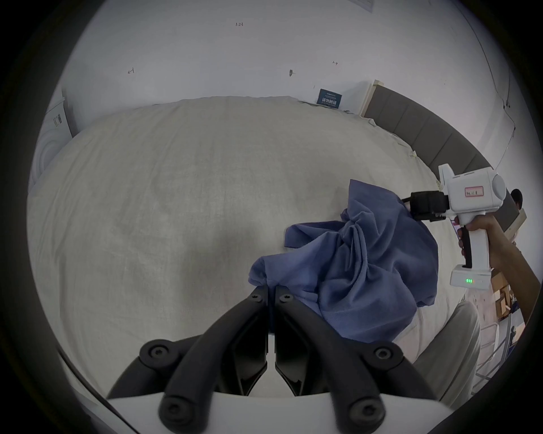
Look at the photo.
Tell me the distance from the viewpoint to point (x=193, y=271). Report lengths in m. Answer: 0.166 meters
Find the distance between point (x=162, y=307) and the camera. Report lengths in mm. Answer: 132 millimeters
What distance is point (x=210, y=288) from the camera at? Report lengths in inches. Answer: 6.3 inches
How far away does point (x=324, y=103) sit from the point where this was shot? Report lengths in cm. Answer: 88.0 centimeters
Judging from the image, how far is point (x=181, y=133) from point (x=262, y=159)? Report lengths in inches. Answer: 9.6 inches
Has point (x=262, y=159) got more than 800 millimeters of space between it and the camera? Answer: no
